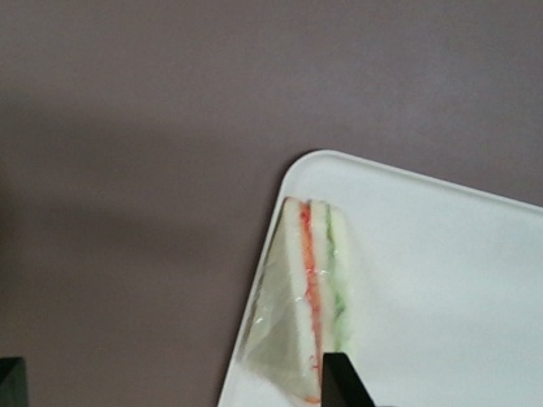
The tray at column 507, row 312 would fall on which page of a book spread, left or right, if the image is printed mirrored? Left.
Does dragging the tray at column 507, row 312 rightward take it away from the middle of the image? Yes.
